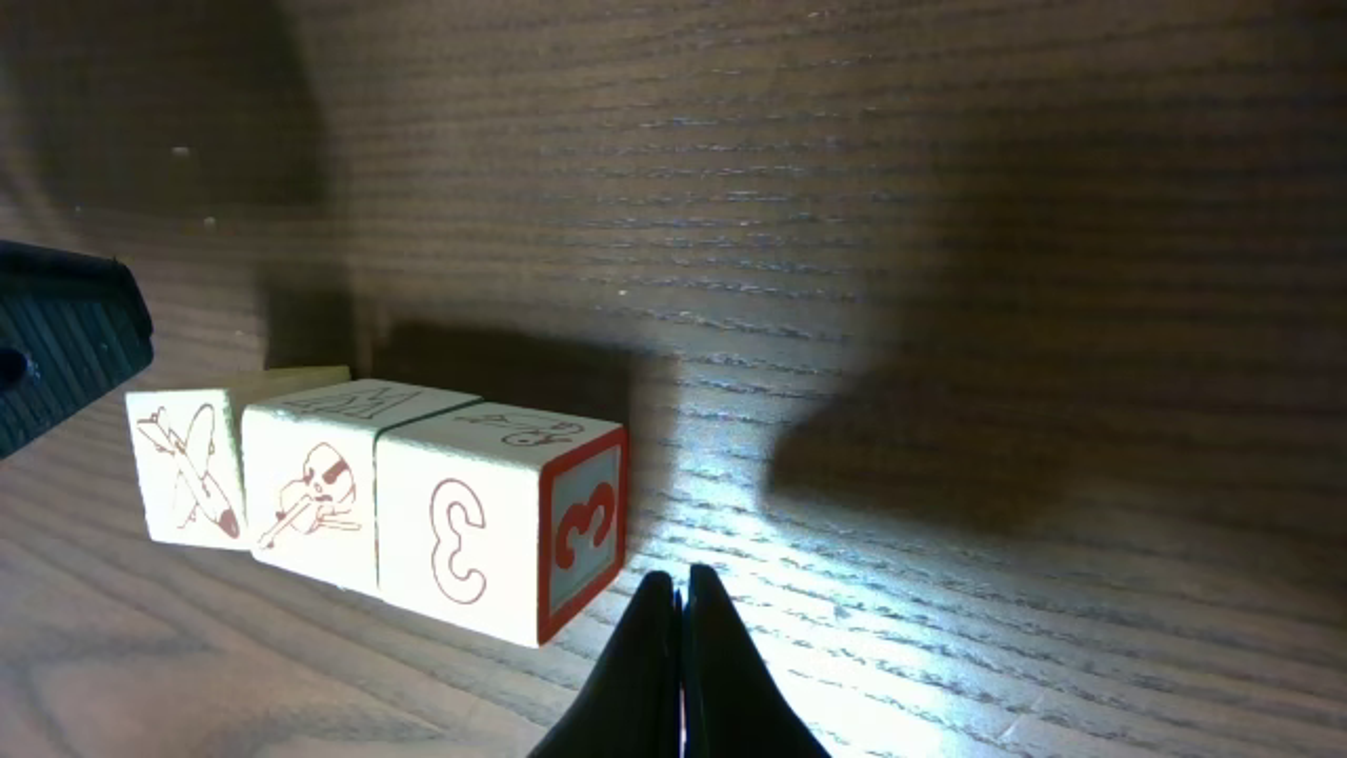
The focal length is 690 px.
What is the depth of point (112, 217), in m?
0.168
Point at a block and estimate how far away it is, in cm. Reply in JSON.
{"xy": [501, 474], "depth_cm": 9.6}
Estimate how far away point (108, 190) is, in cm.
16.7
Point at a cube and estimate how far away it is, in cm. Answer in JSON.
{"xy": [310, 430], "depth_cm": 10.7}
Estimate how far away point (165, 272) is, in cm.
16.3
